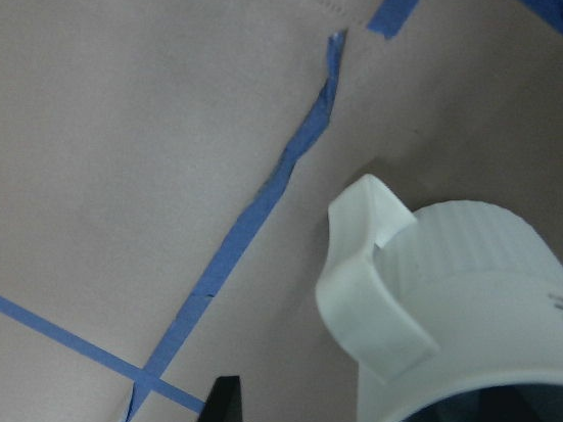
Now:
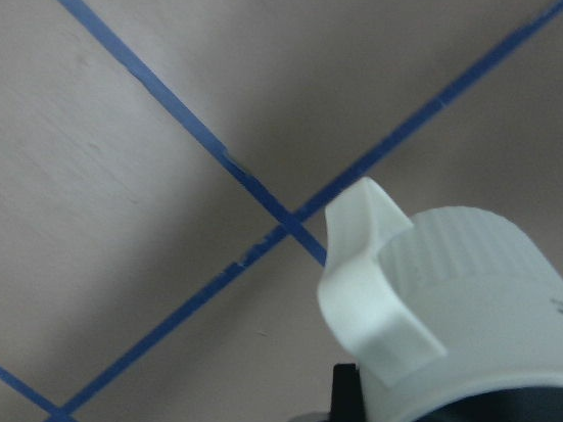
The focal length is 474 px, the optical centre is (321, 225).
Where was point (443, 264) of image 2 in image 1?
moved
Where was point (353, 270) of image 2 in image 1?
moved
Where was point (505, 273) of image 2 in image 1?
moved
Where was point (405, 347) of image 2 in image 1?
moved
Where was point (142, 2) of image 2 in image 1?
out of view
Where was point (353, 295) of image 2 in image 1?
moved
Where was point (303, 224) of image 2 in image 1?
out of view
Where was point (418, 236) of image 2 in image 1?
moved
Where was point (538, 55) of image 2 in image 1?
out of view
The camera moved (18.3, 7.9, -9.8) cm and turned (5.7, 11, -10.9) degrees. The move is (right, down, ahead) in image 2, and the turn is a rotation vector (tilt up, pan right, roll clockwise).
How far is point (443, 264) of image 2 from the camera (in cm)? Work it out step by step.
In image 1: it moved, so can't triangulate
Depth by eye: about 14.3 cm
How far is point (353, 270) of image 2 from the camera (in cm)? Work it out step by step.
In image 1: it moved, so can't triangulate
Depth by eye: about 11.5 cm
